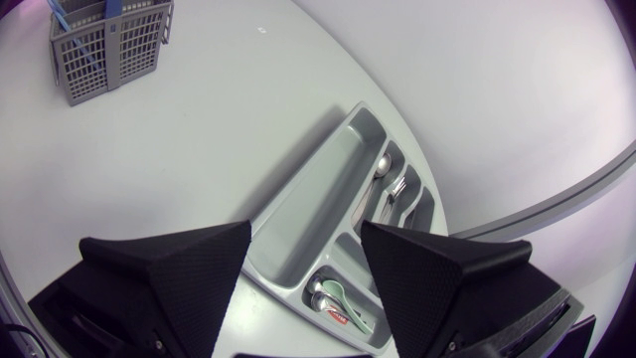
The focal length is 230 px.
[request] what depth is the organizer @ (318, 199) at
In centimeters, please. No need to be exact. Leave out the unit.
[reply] 33
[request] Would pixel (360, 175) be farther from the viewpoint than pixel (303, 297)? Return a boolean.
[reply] True
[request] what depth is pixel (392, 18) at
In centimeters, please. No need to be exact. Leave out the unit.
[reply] 51
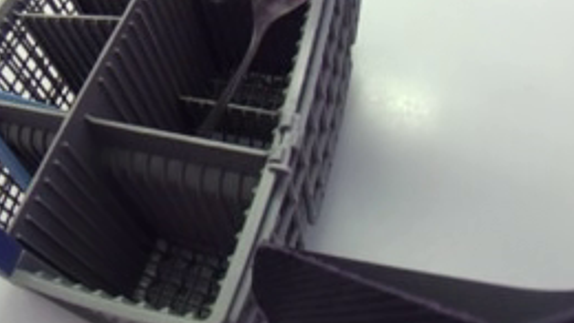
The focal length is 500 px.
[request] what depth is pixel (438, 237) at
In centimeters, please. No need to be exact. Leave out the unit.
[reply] 25
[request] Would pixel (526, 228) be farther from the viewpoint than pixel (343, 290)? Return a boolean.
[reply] True
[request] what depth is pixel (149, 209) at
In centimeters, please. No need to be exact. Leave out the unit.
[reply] 21
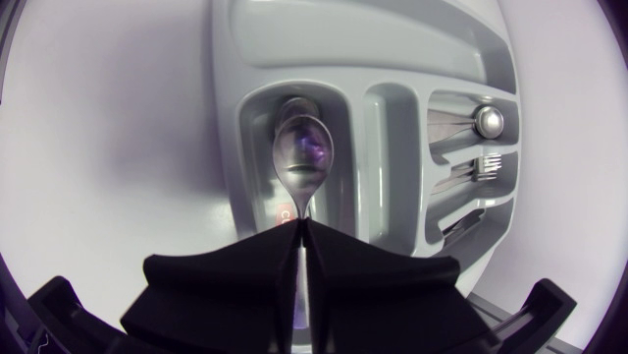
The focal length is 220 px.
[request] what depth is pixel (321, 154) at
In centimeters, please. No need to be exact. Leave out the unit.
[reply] 10
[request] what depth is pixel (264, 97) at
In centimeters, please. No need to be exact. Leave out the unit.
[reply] 11
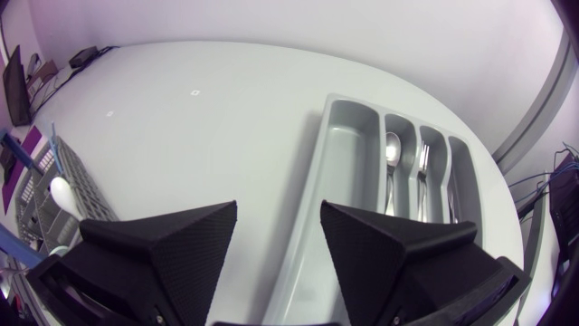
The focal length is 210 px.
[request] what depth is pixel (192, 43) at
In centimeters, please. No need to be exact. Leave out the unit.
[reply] 56
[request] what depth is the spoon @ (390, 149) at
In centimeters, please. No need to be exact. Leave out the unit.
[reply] 29
